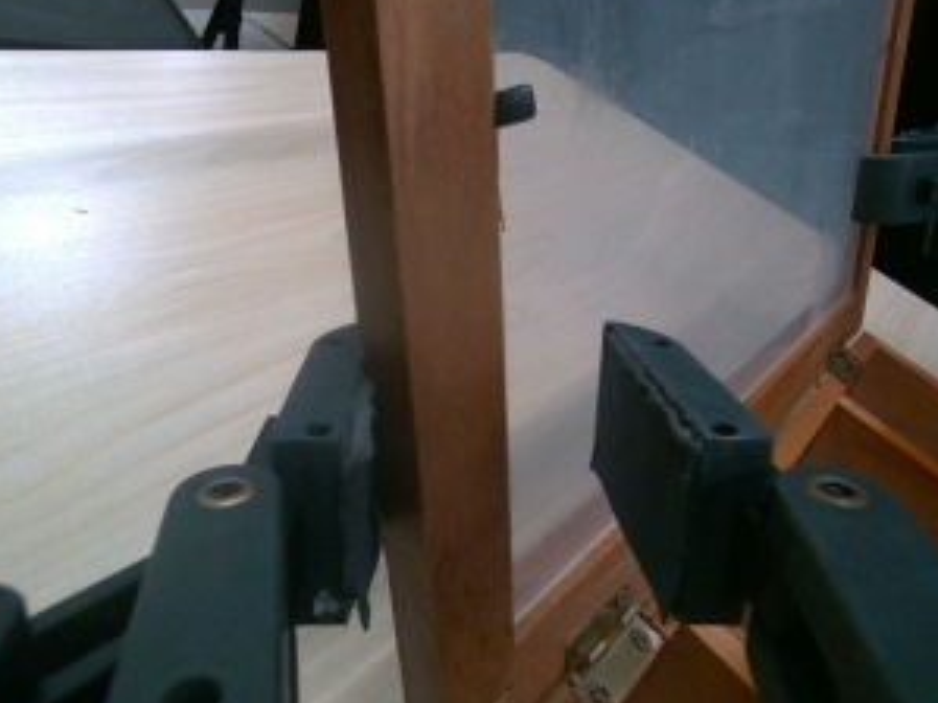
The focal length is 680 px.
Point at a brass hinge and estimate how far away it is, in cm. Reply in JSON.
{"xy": [619, 641], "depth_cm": 12.1}
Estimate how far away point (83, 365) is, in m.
0.204
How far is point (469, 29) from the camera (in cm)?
7.2
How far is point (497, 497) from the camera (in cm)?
8.9
